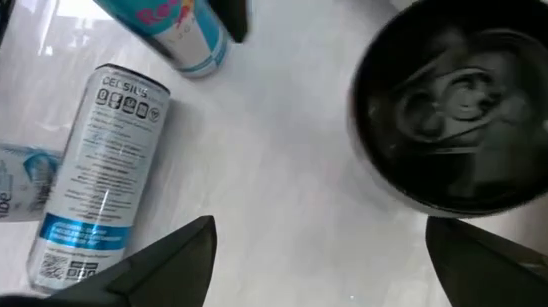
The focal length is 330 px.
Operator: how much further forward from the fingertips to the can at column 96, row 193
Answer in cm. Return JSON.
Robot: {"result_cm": 9.8}
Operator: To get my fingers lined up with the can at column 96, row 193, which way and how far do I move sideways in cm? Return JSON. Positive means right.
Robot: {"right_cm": -13.7}
